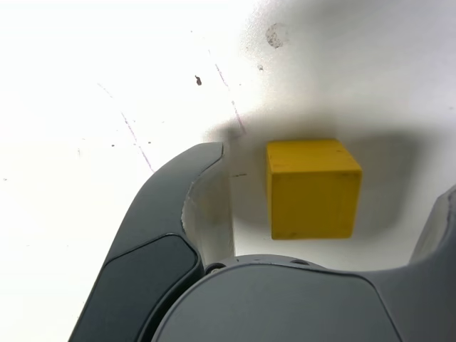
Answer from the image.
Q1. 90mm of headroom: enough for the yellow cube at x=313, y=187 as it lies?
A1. Yes

